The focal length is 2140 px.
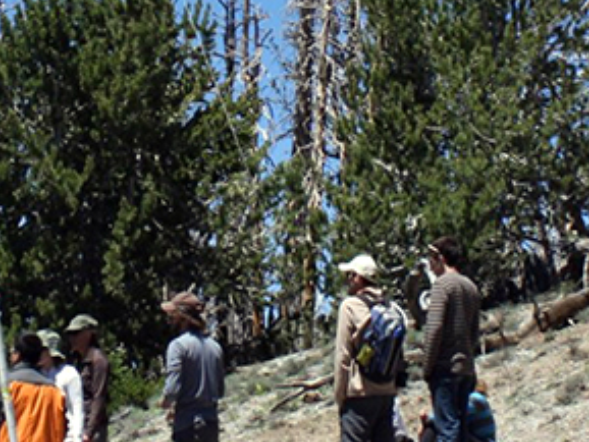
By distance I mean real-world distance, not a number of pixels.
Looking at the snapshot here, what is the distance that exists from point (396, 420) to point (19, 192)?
20.7m

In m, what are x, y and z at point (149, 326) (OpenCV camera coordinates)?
(-2.27, 1.67, 33.71)

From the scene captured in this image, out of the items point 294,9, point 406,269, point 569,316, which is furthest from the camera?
point 294,9

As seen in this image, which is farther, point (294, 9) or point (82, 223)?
point (294, 9)

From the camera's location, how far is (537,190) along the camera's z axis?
31.6m

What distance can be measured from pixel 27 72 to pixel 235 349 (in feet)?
21.6

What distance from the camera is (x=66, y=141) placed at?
112 feet

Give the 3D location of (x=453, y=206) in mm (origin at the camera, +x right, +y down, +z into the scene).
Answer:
(2175, -199, 29895)

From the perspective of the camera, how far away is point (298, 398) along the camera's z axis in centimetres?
2232

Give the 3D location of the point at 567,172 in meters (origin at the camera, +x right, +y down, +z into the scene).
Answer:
(3.94, -0.71, 31.63)

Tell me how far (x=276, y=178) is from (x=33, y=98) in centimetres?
422

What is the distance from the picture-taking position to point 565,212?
32.1 meters

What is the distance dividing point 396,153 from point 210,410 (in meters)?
19.0

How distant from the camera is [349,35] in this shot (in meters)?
44.4

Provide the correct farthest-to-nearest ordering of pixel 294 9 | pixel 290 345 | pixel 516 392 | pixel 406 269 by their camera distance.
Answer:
pixel 294 9 > pixel 290 345 > pixel 406 269 > pixel 516 392

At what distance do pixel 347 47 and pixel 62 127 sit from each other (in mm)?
12479

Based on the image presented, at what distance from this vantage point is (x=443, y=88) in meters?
31.4

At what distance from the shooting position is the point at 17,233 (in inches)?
1339

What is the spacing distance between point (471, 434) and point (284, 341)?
22.0 m

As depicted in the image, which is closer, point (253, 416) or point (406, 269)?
point (253, 416)

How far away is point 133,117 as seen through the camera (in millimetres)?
33894

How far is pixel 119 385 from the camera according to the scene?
27082 millimetres
